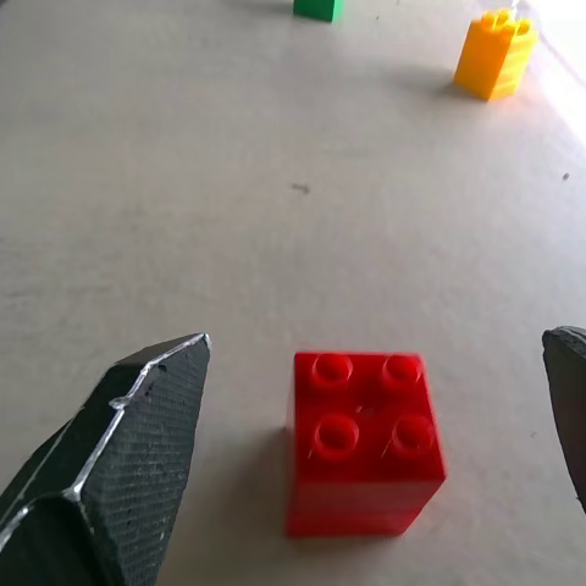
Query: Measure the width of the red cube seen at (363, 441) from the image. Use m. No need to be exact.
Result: 0.03
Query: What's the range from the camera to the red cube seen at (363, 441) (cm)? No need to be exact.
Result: 10
